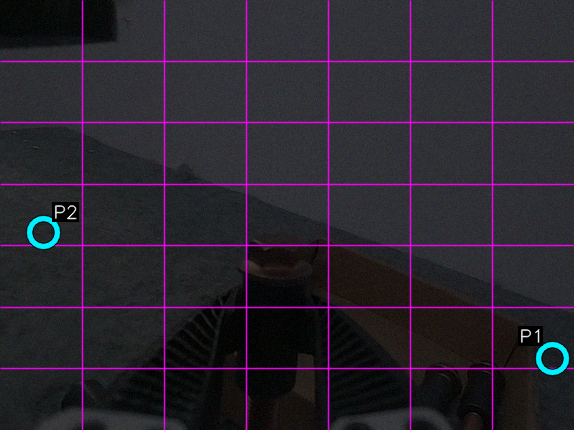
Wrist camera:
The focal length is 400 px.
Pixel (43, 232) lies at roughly 12.8 inches from the camera.
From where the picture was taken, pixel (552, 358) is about 11.6 inches away.
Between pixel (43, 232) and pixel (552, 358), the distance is 15.8 inches.
